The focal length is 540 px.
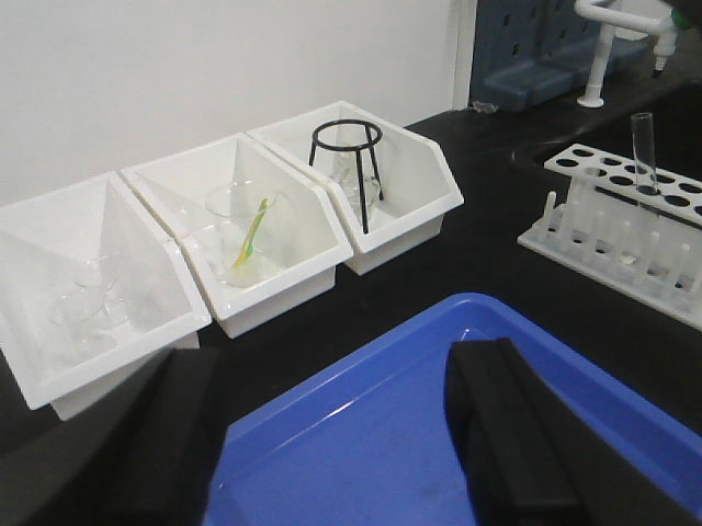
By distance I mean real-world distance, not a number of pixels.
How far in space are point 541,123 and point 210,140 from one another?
55.2cm

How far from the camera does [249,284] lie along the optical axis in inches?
24.24

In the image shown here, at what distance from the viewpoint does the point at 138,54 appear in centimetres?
63.1

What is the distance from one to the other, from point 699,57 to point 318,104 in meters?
0.86

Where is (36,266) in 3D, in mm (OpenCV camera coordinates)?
(-329, 26, 595)

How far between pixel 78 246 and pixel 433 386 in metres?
0.42

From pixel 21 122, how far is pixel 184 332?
31.6 cm

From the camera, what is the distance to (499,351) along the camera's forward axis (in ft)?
0.39

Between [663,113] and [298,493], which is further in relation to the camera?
[663,113]

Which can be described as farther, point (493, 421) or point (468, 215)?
point (468, 215)

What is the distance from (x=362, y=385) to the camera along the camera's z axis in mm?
483

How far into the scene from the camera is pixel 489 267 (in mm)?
622

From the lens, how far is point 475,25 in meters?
0.91

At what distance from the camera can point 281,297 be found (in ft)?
1.83

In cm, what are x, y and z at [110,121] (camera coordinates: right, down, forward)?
(-27.1, -14.5, 64.6)

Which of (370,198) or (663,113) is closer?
(370,198)

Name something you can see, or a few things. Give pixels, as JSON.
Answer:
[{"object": "blue tray", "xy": [439, 429]}]

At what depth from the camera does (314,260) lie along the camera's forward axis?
54.2 centimetres
